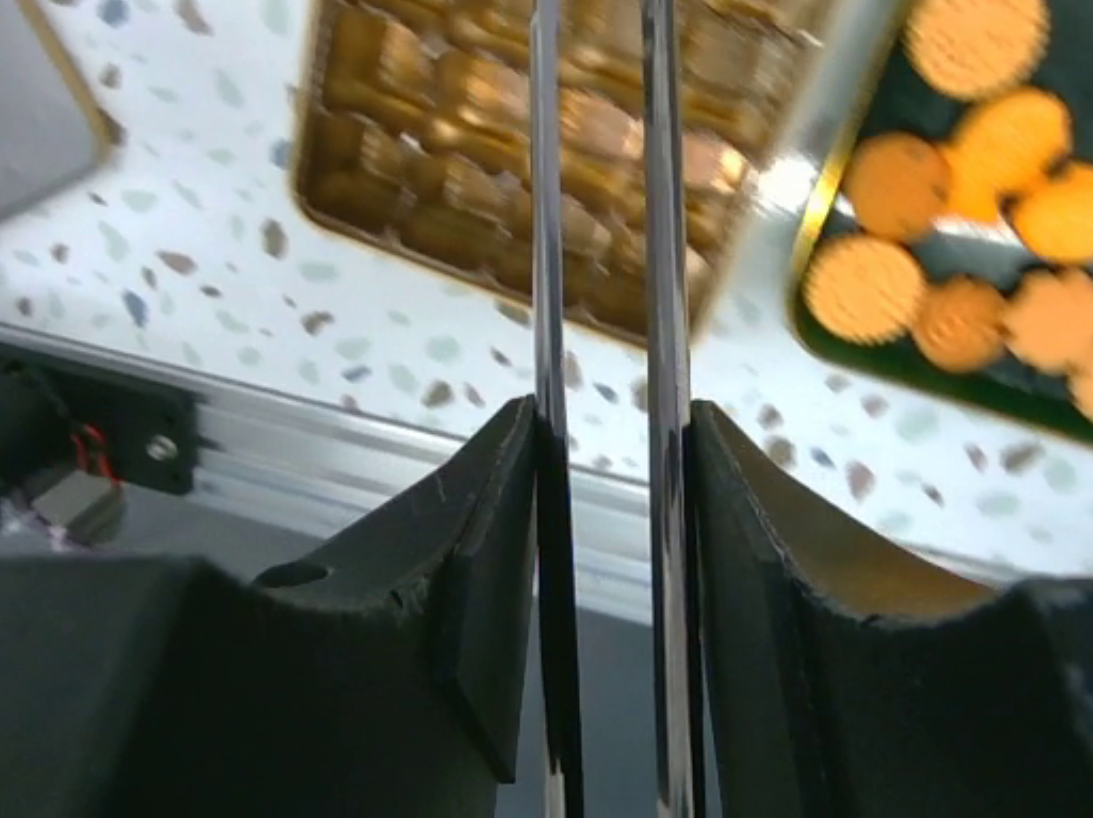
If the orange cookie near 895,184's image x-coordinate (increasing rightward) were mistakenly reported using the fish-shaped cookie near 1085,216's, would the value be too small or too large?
too large

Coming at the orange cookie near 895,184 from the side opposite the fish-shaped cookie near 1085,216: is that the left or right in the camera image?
left

